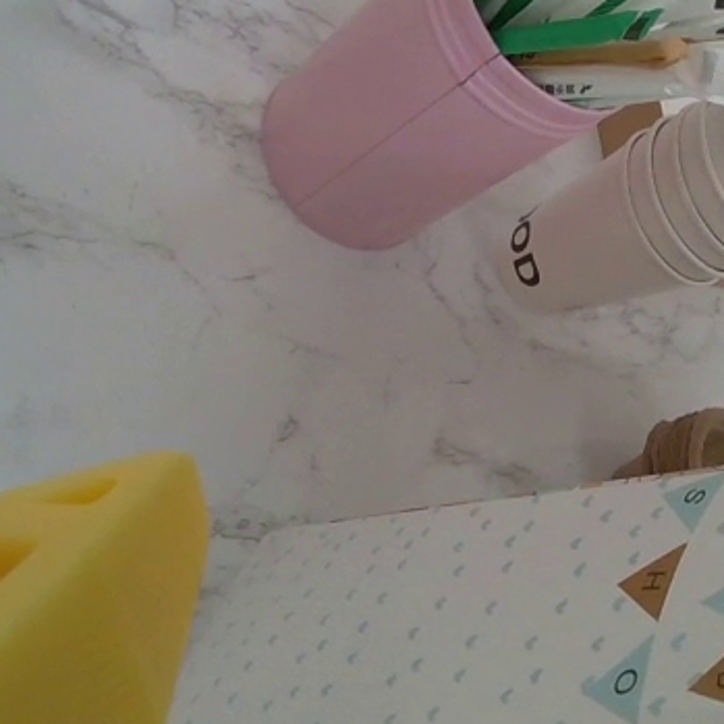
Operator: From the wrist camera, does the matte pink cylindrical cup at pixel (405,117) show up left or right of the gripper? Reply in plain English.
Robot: Should be left.
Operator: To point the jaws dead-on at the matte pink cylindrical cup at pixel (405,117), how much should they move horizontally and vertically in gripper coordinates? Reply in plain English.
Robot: You'd move 1.2 inches to the left and 1.6 inches down.
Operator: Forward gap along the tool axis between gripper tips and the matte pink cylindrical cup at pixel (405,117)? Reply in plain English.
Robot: About 9.6 inches along the axis.
